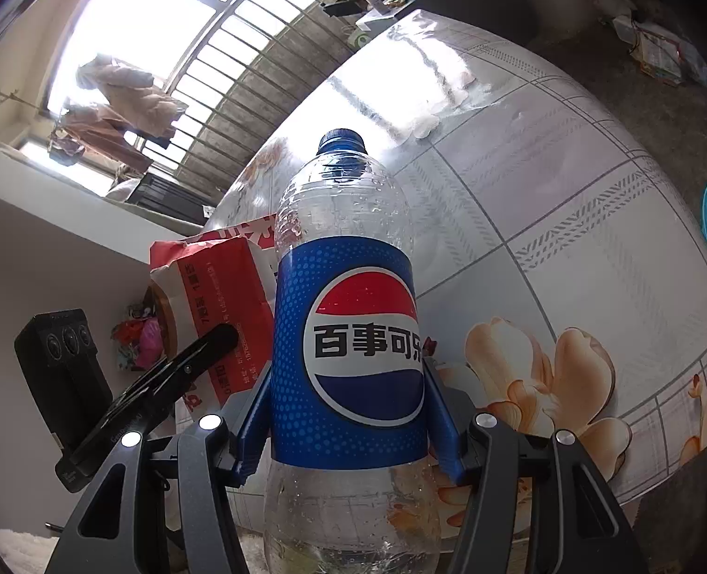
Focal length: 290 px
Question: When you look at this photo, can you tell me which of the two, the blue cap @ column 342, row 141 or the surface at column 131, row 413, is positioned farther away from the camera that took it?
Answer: the blue cap @ column 342, row 141

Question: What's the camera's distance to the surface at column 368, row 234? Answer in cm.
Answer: approximately 10.6 cm

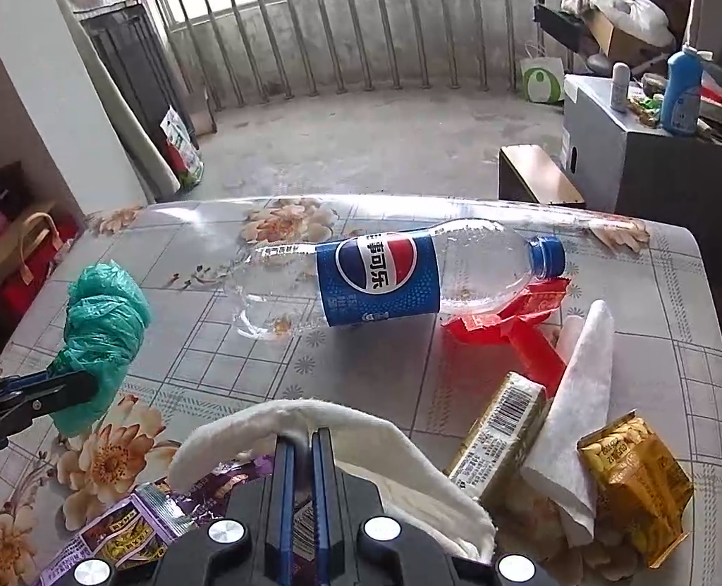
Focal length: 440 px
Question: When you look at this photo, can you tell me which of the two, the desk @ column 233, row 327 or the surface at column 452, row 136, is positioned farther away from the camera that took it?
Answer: the surface at column 452, row 136

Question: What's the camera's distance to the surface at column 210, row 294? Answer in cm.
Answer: approximately 37.7 cm

